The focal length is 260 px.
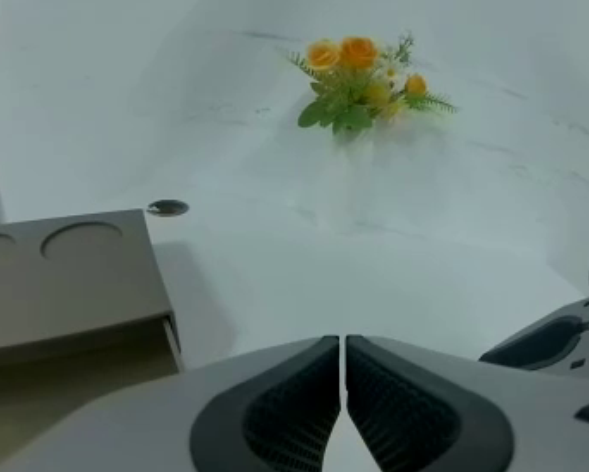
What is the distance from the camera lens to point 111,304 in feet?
0.548

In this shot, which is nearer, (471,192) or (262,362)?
(262,362)

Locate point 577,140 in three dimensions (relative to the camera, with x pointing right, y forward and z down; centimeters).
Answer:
(54.3, 30.4, -17.9)

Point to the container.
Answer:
(16, 319)

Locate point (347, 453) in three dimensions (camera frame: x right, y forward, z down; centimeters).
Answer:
(2.8, 14.0, 14.1)

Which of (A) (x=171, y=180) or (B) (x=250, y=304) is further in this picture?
(A) (x=171, y=180)

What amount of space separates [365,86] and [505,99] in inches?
11.33

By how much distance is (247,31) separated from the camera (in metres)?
0.373

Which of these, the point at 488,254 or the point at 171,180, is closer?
the point at 488,254

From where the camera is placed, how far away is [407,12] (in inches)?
11.98

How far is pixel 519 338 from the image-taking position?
153 millimetres

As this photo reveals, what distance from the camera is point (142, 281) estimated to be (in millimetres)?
193

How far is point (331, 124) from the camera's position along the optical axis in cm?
32.1

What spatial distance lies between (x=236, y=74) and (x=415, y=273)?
0.441 metres

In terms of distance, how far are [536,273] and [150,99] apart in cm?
83.8

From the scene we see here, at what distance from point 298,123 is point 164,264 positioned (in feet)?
0.775

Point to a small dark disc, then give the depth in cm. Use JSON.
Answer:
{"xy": [167, 209], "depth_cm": 41.7}

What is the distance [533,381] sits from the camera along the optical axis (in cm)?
5.3

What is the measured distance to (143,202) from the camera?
42.2cm
